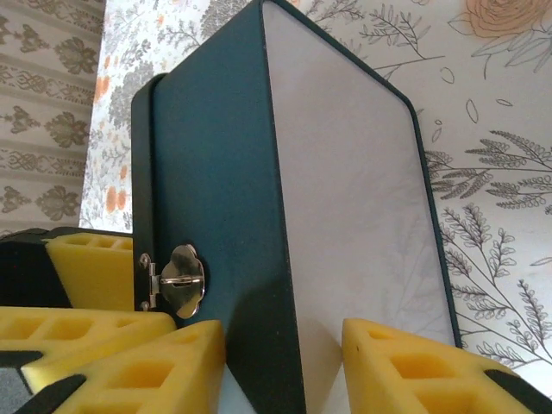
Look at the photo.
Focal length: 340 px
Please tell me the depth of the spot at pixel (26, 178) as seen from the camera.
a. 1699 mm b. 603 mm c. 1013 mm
b. 603 mm
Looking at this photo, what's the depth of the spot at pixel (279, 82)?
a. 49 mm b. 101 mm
b. 101 mm
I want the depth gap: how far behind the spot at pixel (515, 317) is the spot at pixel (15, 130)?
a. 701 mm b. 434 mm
b. 434 mm
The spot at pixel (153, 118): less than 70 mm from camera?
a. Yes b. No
b. No
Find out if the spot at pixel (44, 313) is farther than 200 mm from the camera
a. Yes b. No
b. No
